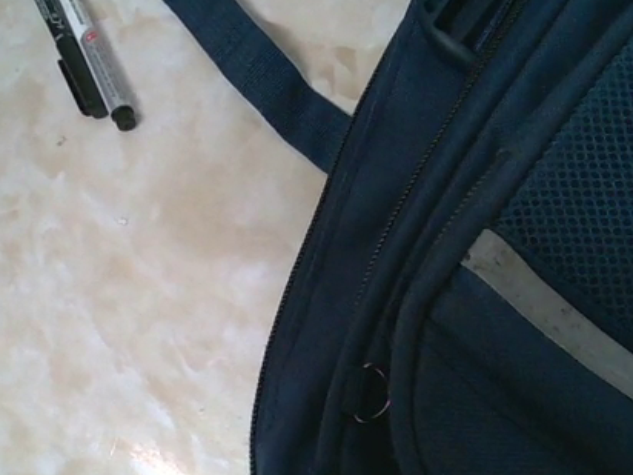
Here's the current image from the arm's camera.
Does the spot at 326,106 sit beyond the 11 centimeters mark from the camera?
Yes.

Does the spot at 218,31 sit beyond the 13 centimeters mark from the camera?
Yes.

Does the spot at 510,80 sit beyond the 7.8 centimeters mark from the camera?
Yes.

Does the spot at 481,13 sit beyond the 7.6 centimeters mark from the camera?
Yes.

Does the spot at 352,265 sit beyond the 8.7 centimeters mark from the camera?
Yes.

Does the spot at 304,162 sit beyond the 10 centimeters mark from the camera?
Yes.

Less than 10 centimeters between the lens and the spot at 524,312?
No.

